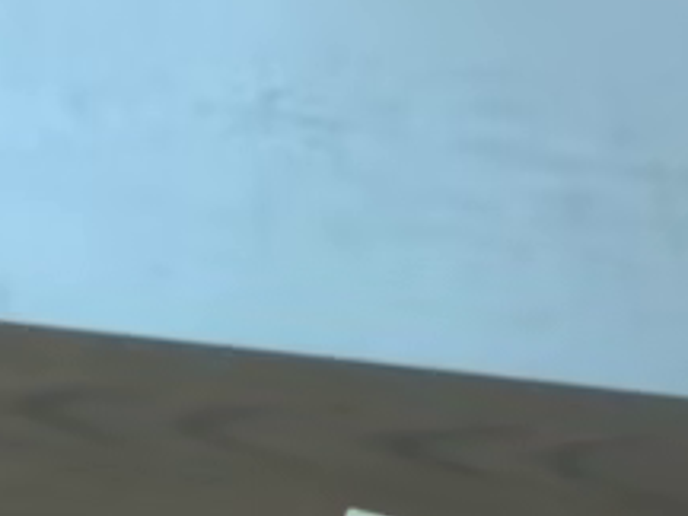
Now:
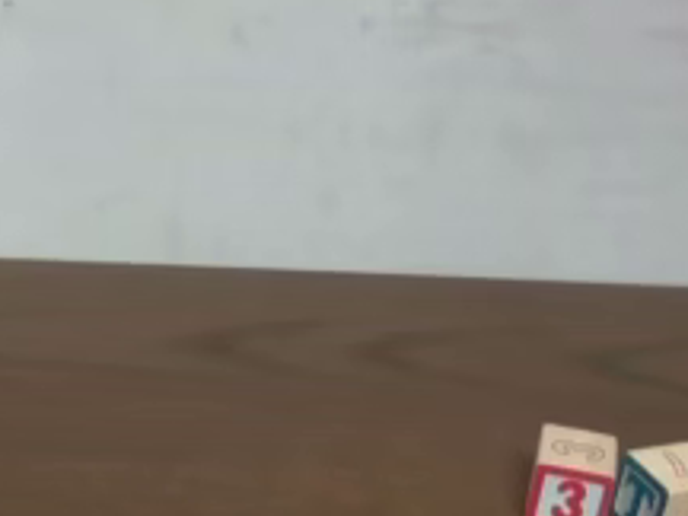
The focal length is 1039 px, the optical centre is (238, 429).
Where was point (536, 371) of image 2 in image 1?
[342, 451]
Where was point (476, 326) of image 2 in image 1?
[292, 403]
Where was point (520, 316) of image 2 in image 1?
[334, 396]
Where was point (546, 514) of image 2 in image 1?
out of view
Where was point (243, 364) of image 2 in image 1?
[64, 429]
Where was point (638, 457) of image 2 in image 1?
out of view
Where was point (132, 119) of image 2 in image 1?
out of view
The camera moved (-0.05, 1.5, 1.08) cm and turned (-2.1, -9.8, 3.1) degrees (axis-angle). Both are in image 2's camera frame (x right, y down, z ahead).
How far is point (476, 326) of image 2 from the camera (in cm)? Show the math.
Same point in image 1: (292, 403)
Lens distortion: small
Without the rotation = (292, 403) rotated by (2.1, 9.8, -3.1) degrees = (471, 356)
Parallax in y = 356 - 326 = 30 px
Pixels from centre = 356 - 429 = -73 px
Depth = (focal length × move down - pixels from centre × move ahead) / parallax = (1039 × 1.5 - (-73) × 1.08) / 30 = (1558.5 - (-78.84)) / 30 = 1637.34 / 30 = 54.6 cm
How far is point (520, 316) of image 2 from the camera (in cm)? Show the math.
Same point in image 1: (334, 396)
Lens distortion: small
Without the rotation = (334, 396) rotated by (2.1, 9.8, -3.1) degrees = (515, 346)
Parallax in y = 346 - 316 = 30 px
Pixels from centre = 346 - 429 = -83 px
Depth = (focal length × move down - pixels from centre × move ahead) / parallax = (1039 × 1.5 - (-83) × 1.08) / 30 = (1558.5 - (-89.64)) / 30 = 1648.14 / 30 = 54.9 cm
